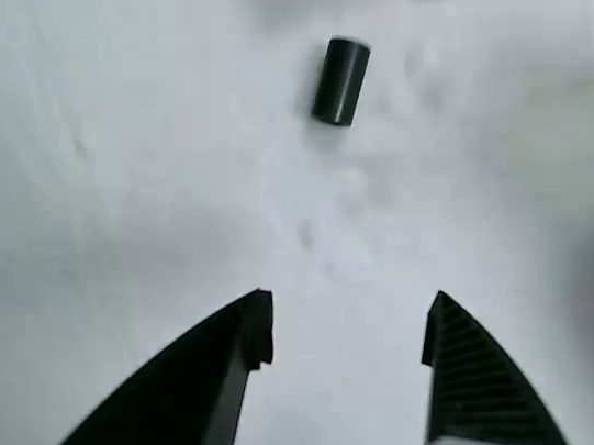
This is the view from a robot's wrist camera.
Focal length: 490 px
1. How long is the sleeve seen at column 338, row 81 please? (in mm) Roughly is fine. Leave out the unit.
37
2. width of the sleeve seen at column 338, row 81? (in mm) Roughly is fine. Leave out the unit.
18
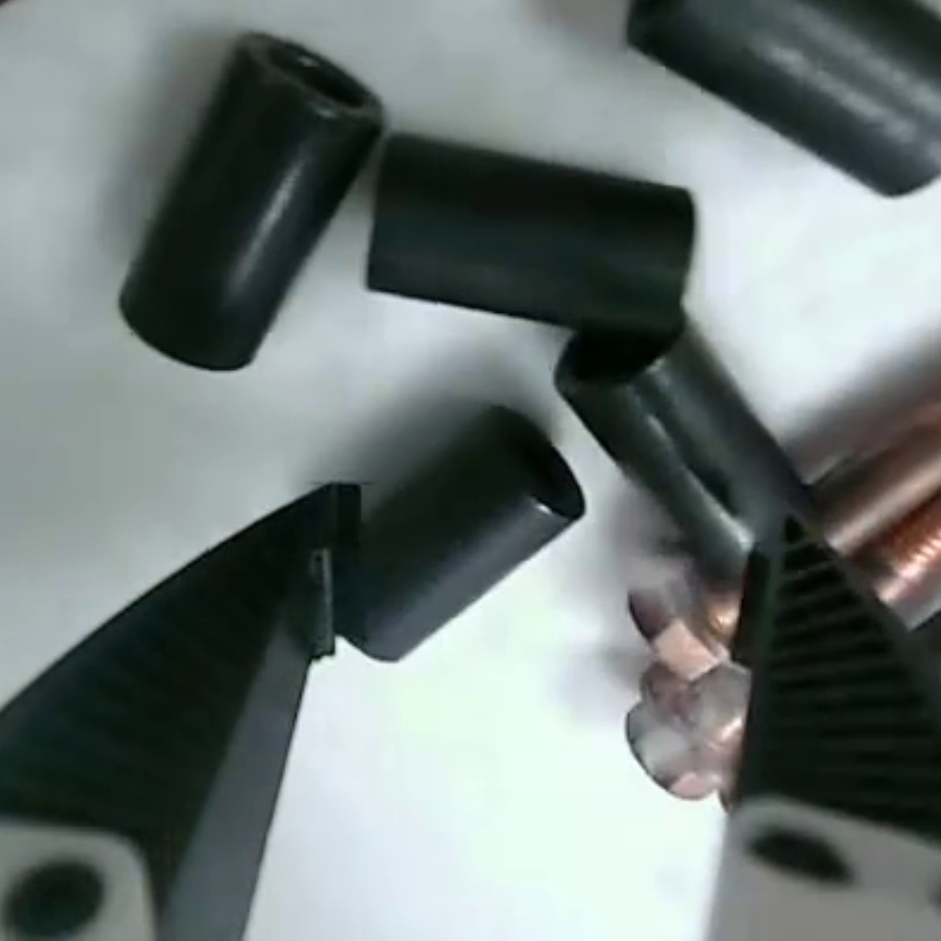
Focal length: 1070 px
3. How long is the black sleeve seen at column 459, row 526 please? (in mm) Roughly is fine. Leave out the unit.
34
4. width of the black sleeve seen at column 459, row 526? (in mm) Roughly is fine. Leave out the unit.
18
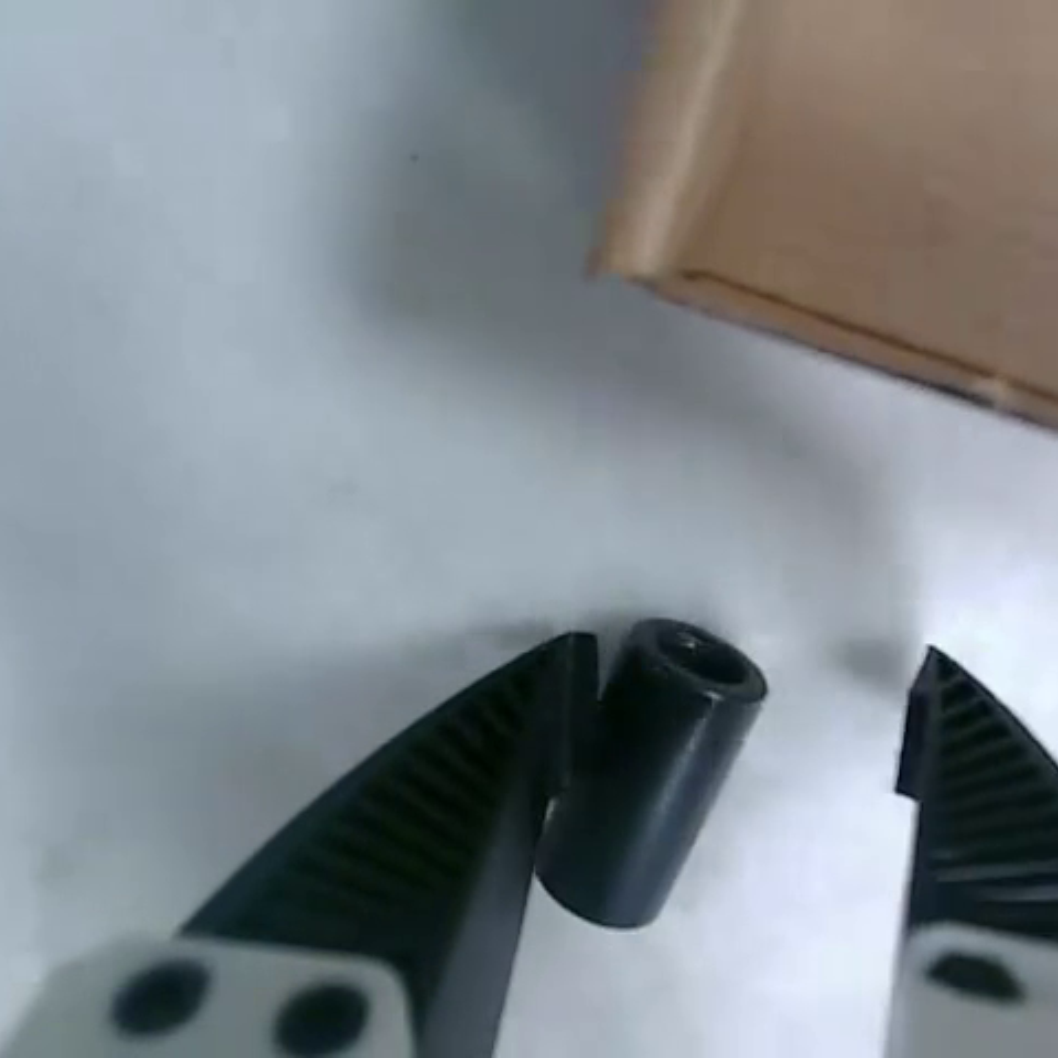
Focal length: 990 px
5. How long is the short black cylindrical sleeve seen at column 653, row 772 please? (in mm) Roughly is fine. Leave out the unit.
40
6. width of the short black cylindrical sleeve seen at column 653, row 772? (in mm) Roughly is fine. Leave out the unit.
17
